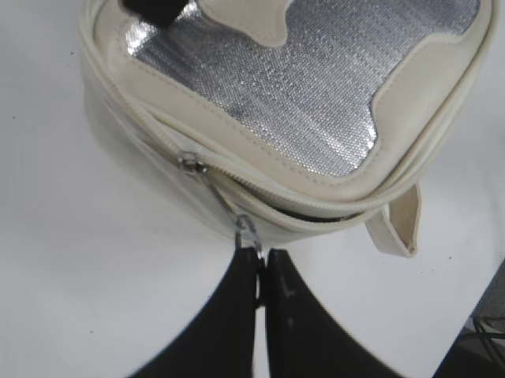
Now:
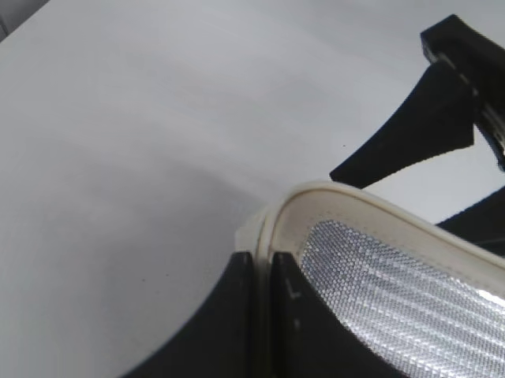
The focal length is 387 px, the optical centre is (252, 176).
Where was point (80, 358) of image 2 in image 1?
out of view
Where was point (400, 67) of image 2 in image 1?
out of view
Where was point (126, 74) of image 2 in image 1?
out of view
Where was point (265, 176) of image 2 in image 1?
out of view
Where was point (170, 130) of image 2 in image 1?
out of view
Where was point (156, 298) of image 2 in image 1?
out of view
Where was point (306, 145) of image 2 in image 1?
out of view
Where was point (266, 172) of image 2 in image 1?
out of view
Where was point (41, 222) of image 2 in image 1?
out of view
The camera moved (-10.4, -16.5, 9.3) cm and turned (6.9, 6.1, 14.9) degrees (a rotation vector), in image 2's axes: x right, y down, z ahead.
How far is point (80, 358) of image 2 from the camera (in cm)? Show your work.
Same point in image 1: out of view, so can't triangulate
Depth by eye ≈ 20.0 cm
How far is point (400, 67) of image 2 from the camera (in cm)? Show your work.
Same point in image 1: out of view, so can't triangulate
Depth by eye ≈ 35.7 cm
